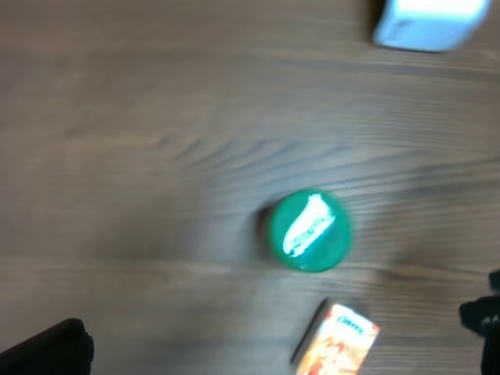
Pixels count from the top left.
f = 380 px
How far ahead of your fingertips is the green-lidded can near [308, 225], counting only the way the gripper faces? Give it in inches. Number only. 7
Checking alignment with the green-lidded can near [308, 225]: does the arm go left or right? right
